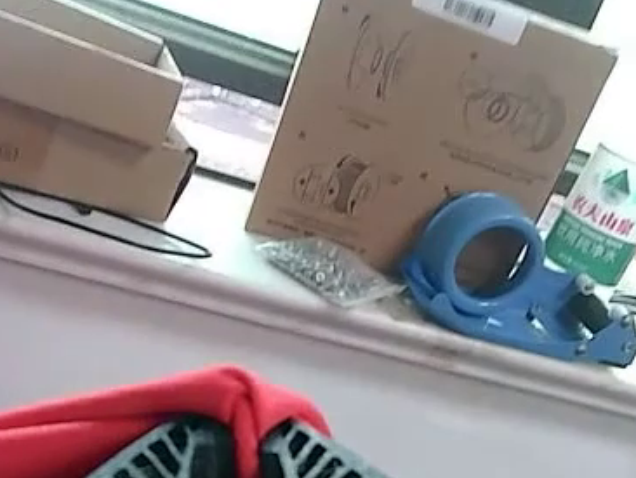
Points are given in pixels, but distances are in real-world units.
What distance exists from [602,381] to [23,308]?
0.40 m

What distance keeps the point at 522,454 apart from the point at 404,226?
0.19 meters

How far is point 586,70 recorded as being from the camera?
557 mm

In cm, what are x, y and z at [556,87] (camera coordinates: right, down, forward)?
(16.6, -10.5, 56.1)

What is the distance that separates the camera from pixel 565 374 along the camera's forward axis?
0.56m

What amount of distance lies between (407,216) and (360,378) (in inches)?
4.96

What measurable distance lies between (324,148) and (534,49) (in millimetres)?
157

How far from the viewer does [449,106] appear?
559 millimetres

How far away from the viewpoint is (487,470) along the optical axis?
1.899ft

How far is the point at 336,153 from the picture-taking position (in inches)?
22.06

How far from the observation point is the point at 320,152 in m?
0.56

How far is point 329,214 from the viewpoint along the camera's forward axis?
0.58 metres

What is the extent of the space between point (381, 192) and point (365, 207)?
1.6 centimetres

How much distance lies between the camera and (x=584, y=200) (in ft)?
2.08

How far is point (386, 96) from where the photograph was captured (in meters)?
0.55

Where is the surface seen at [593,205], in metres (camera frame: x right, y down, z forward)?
(0.217, -0.025, 0.628)

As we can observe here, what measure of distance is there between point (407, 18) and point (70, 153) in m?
0.24

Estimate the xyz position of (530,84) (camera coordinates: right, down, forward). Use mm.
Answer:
(147, -107, 558)
